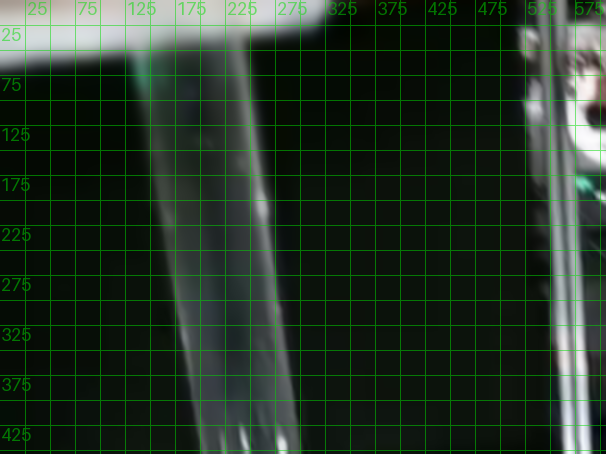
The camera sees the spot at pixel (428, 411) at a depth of 1.44 m.
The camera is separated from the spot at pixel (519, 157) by 1.37 m.
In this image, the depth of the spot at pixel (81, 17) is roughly 0.17 m.
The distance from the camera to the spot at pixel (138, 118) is 1.41 m.
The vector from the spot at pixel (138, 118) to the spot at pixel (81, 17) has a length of 1.27 m.
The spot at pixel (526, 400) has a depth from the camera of 1.42 m.
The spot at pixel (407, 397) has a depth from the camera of 1.44 m.
